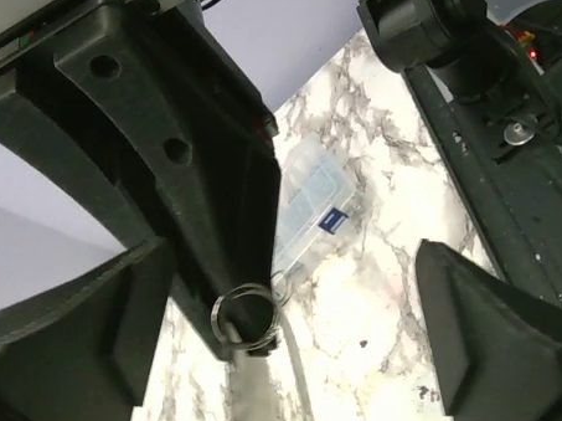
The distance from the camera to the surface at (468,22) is 14.9 inches.
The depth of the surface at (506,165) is 16.2 inches.
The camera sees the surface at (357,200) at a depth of 20.6 inches.
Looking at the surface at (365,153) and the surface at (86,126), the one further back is the surface at (365,153).
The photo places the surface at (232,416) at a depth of 21.6 inches.
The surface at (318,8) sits 28.0 inches from the camera.
